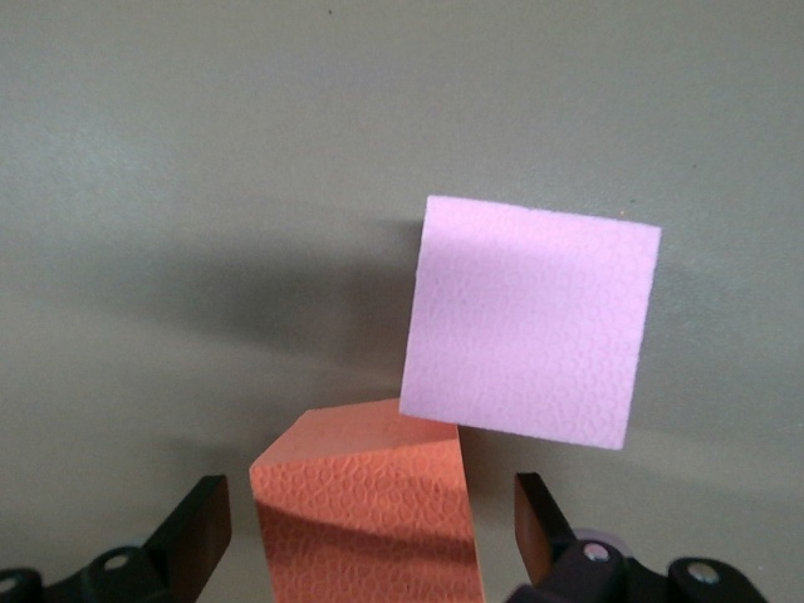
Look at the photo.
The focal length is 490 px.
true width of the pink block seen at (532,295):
59 millimeters
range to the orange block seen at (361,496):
131 millimeters
